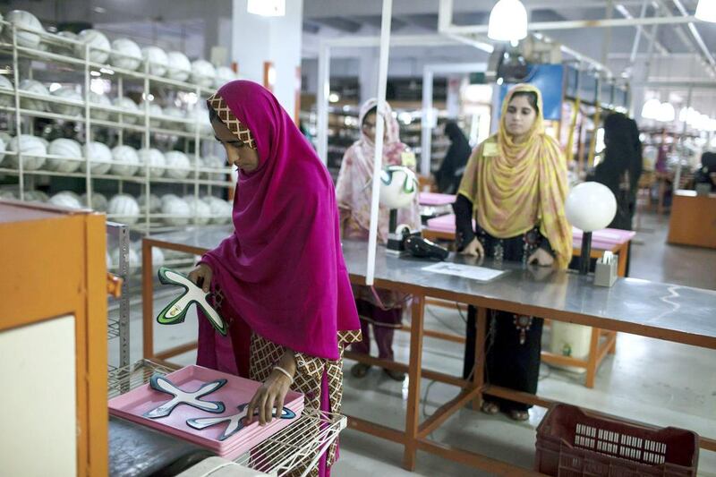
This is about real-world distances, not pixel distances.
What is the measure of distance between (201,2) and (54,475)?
8799 mm

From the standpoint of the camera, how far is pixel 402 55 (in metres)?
14.3

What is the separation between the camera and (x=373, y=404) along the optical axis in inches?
118

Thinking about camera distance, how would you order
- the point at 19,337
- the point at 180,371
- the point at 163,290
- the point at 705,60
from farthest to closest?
the point at 705,60 > the point at 163,290 > the point at 180,371 > the point at 19,337

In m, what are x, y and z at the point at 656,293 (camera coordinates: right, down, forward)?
(1.12, 0.20, 2.22)

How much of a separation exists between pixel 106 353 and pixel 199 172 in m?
4.26

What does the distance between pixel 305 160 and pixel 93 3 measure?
992 cm

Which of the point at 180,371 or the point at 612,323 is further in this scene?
the point at 612,323

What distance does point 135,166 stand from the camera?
429cm

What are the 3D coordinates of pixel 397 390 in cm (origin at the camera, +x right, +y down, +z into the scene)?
(21, 82, 319)

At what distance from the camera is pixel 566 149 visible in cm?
591

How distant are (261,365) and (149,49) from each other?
349 cm

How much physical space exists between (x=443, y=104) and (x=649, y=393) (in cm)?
1160

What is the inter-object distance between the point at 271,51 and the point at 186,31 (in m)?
7.91

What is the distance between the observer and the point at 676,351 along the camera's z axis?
13.4ft

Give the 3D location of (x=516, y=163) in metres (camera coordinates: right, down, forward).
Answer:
(0.72, -0.34, 2.66)

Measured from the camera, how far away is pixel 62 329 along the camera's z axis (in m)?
0.78

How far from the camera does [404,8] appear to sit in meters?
9.22

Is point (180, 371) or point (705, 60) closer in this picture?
point (180, 371)

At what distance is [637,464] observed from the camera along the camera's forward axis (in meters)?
1.93

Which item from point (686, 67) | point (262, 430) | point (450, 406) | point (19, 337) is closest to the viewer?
point (19, 337)

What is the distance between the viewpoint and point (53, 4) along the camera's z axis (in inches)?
381

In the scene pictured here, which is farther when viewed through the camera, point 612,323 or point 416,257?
point 416,257
